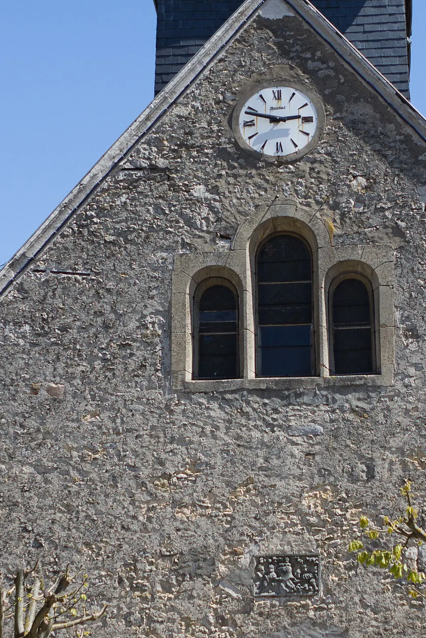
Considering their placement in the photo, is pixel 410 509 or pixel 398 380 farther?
pixel 398 380

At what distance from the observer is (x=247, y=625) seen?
1009cm

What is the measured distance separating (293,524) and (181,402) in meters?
1.33

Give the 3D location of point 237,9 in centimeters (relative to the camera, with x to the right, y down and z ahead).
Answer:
(23, -293, 1233)

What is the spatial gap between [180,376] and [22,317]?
4.72 feet

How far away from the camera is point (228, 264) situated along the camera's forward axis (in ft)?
36.1

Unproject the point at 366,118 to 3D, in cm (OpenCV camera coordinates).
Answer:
(133, -174, 1127)

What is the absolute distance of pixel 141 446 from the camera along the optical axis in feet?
34.7

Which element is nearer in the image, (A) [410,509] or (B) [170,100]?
(A) [410,509]

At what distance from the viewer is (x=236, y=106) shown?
11.5m

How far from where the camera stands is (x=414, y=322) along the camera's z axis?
10.6m

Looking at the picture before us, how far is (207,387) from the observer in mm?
10682

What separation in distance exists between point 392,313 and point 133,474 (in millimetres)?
2459

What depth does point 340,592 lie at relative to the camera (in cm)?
1008

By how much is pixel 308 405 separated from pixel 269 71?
3.10 meters

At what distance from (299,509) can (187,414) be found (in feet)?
3.89

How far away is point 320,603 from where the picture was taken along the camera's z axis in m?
10.1

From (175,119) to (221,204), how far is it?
36.7 inches

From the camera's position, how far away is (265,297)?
439 inches

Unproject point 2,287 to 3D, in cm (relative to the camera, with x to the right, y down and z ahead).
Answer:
(-175, -27, 1111)

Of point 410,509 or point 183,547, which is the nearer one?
point 410,509
